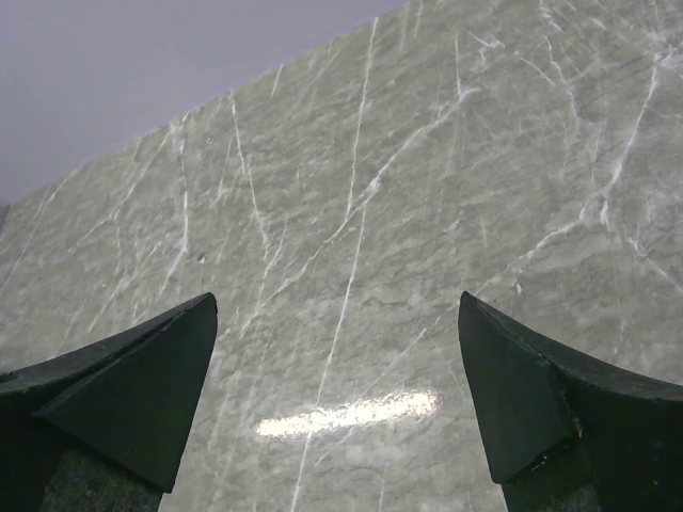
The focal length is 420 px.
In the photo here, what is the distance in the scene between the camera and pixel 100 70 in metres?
0.60

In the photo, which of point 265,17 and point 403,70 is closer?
point 403,70

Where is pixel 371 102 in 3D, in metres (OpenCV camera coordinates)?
(0.026, -0.182, 0.502)

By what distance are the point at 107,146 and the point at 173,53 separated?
241 mm

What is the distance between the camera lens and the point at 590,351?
304 millimetres

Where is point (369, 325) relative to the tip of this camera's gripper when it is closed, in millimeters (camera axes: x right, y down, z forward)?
(23, 47, 237)

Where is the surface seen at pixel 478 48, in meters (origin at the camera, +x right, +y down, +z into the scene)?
(0.144, -0.231, 0.467)

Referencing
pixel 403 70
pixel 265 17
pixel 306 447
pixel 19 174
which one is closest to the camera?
pixel 306 447

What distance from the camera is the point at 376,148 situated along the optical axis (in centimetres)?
47.0

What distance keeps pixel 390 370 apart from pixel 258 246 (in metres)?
0.22

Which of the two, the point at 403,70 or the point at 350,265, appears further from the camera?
the point at 403,70

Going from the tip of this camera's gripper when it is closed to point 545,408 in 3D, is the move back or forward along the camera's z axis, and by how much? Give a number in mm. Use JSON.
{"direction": "back", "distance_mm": 69}

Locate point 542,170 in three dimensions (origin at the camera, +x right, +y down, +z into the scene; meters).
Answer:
(0.174, -0.076, 0.376)

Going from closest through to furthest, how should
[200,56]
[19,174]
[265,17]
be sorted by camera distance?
[265,17] → [200,56] → [19,174]

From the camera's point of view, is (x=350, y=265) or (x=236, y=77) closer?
(x=350, y=265)

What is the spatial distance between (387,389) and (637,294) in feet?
0.67

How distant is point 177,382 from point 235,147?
0.51 metres

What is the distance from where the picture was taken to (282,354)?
0.41 metres

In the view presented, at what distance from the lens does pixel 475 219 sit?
38.4 cm

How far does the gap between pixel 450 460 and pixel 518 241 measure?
0.609 ft

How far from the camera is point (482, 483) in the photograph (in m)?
0.30

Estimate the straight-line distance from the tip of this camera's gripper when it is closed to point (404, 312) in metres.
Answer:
0.24

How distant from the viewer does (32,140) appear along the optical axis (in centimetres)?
69.9

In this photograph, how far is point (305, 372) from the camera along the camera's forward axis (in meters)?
0.39

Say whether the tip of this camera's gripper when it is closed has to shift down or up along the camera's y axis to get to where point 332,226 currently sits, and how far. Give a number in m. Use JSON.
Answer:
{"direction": "up", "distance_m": 0.048}

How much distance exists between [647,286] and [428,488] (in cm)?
22.1

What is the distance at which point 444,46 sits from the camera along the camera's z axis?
1.606 ft
